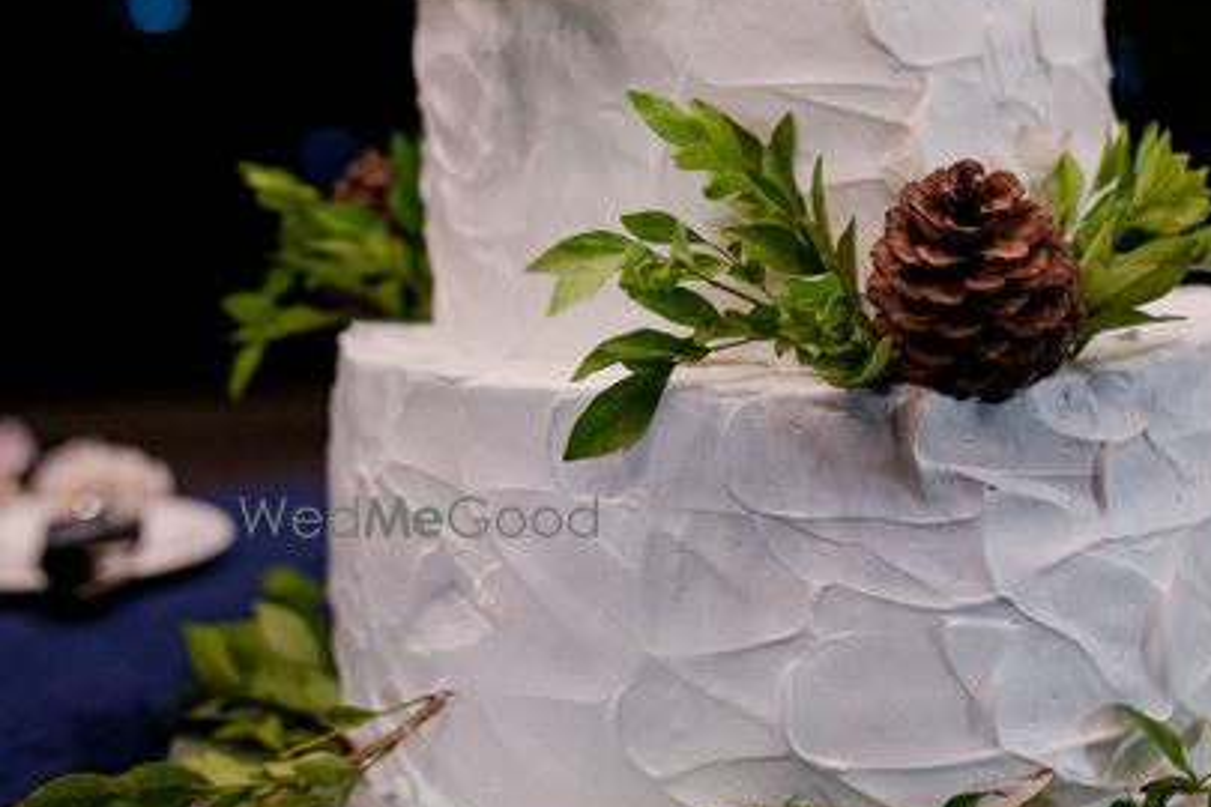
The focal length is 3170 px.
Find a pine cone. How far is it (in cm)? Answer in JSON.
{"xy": [973, 285], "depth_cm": 79.3}
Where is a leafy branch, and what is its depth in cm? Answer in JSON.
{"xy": [719, 273], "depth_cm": 86.0}
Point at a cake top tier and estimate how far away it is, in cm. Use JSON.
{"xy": [740, 55], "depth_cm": 86.8}
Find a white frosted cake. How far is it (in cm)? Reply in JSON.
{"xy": [763, 470], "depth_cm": 82.7}
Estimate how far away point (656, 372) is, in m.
0.828
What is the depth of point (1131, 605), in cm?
84.4
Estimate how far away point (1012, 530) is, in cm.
82.6
